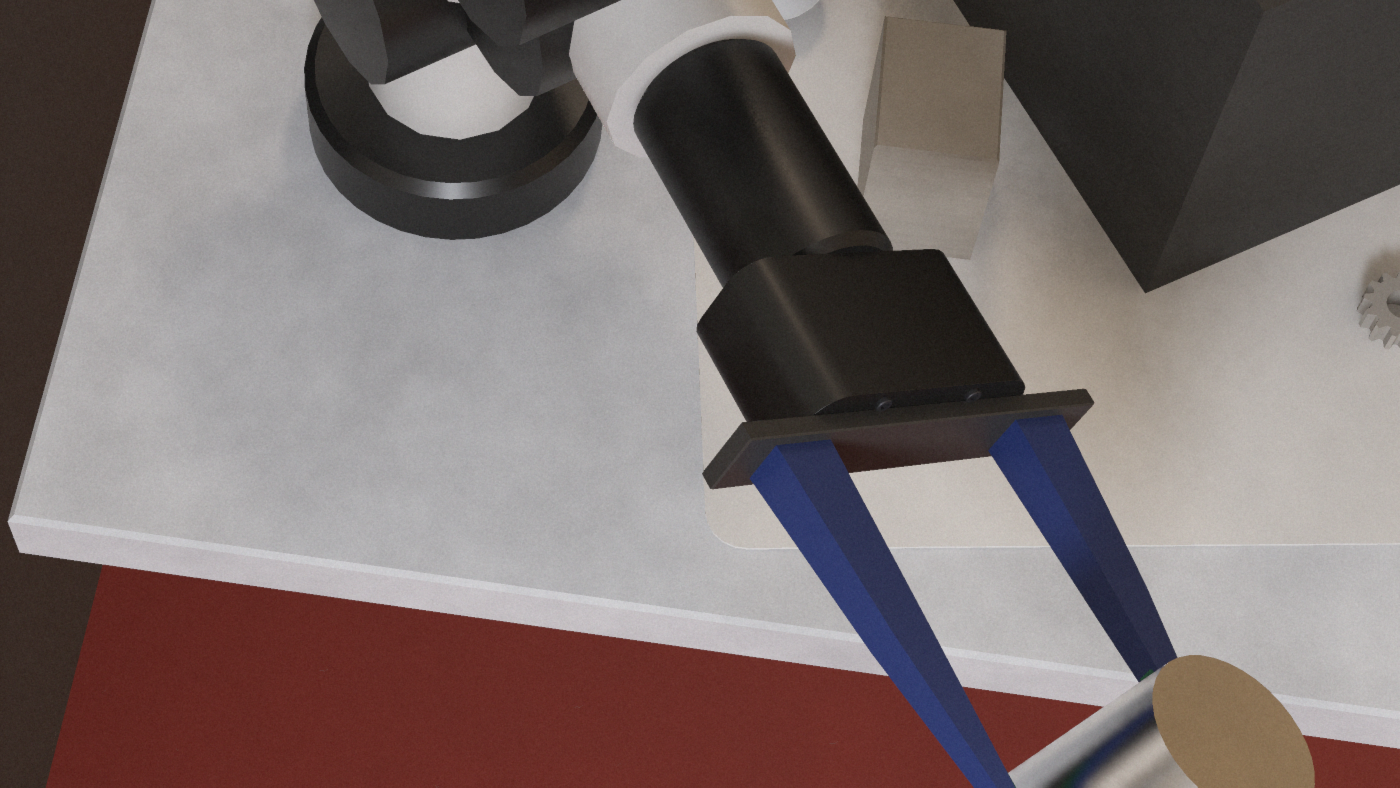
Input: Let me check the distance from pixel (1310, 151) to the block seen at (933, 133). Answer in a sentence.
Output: I'd say 13.1 cm.
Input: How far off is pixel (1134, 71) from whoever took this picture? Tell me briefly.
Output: Maybe 89.3 cm.
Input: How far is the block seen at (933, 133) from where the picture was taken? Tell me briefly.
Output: Maybe 89.9 cm.
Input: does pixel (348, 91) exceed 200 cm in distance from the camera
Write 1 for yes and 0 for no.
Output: 0
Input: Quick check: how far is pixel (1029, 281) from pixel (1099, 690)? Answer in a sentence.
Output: The distance is about 15.2 cm.
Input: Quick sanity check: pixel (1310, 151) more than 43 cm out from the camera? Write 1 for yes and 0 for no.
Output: 1
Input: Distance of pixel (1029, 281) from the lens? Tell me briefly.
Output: Estimated at 95.1 cm.
